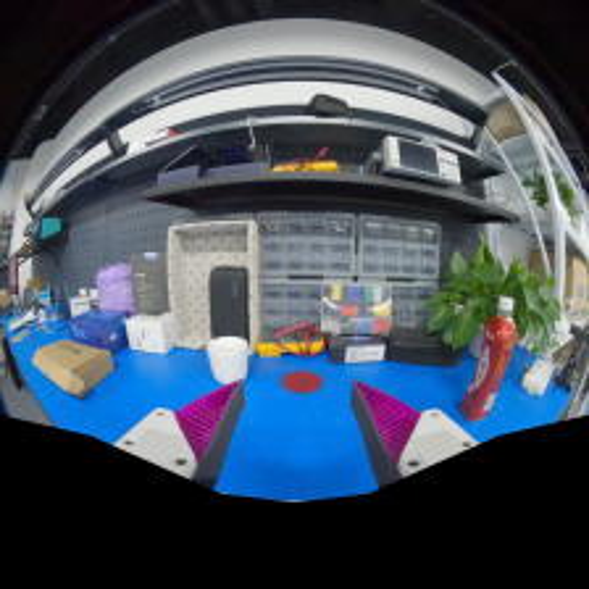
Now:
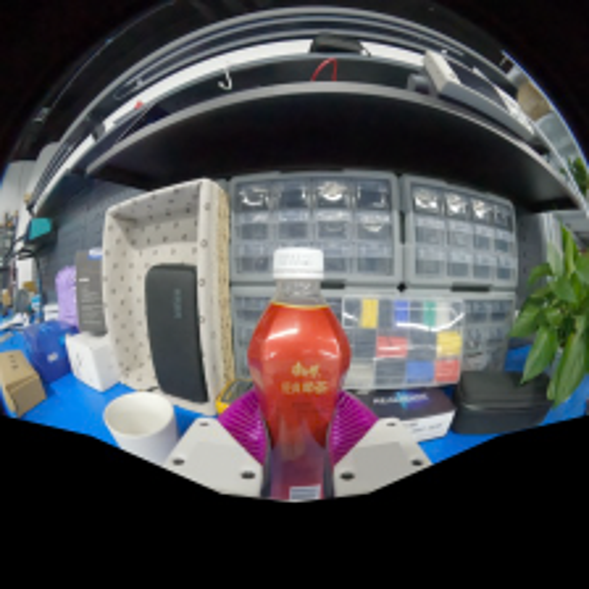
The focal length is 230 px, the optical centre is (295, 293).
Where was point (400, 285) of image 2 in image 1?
[354, 277]
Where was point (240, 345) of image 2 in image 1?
[263, 313]
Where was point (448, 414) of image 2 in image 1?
[380, 346]
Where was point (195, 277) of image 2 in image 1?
[246, 274]
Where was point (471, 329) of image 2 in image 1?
[401, 304]
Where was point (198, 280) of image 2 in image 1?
[249, 276]
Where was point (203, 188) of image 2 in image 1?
[250, 226]
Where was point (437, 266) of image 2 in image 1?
[377, 267]
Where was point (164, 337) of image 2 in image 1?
[223, 309]
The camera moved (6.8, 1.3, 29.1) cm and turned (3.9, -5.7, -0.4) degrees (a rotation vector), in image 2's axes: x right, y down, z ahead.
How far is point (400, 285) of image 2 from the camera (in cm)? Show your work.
Same point in image 1: (354, 277)
Lens distortion: too large to triangulate
Depth by eye: about 33.8 cm
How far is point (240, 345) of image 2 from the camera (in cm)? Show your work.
Same point in image 1: (263, 313)
Lens distortion: small
Corrected for the turn = (263, 313) rotated by (-3.9, 5.7, 0.4) degrees = (286, 329)
Shift in x = 286 - 240 = 46 px
Pixels from centre = 286 - 295 = -9 px
Depth = (focal length * move right - pixels from centre * move ahead) / shift = (230 * 6.8 - (-9) * 29.1) / 46 = (1564 - (-261.9)) / 46 = 1825.9 / 46 = 39.7 cm
